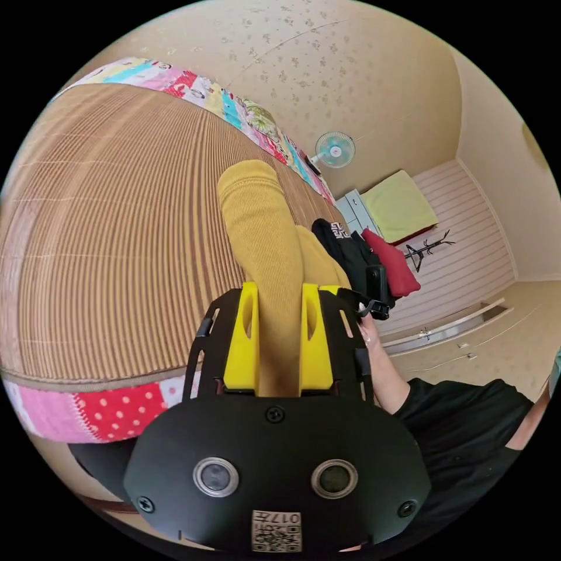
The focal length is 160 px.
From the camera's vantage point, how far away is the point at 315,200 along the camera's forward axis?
42.12 inches

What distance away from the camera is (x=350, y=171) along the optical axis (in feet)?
6.793

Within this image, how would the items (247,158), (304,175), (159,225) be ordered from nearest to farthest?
1. (159,225)
2. (247,158)
3. (304,175)

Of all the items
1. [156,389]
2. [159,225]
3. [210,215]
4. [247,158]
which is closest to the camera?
[156,389]

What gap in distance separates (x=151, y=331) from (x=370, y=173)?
10.422ft

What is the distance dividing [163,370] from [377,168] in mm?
3233

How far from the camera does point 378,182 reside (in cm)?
234.1

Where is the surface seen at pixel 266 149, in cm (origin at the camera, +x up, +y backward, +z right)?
(84.1, -80.3, -10.9)

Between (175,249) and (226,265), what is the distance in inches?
4.33

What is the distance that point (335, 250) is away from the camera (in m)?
0.730

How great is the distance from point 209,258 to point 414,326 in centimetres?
322.4

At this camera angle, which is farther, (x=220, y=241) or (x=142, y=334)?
(x=220, y=241)

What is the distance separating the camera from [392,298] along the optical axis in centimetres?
79.9

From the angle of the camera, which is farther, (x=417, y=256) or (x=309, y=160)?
(x=417, y=256)

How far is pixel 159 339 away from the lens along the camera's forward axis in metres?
0.186

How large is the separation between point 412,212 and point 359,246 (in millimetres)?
2286

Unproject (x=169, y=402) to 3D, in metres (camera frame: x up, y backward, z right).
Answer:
(-0.160, -0.162, -0.159)

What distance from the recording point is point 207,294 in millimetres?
273

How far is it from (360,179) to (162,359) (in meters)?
3.170

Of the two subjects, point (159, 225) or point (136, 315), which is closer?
point (136, 315)

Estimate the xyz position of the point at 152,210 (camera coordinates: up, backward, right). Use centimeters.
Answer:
(14.0, -22.8, -24.2)

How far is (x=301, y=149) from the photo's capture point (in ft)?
5.208

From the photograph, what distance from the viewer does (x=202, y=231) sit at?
30.8 centimetres
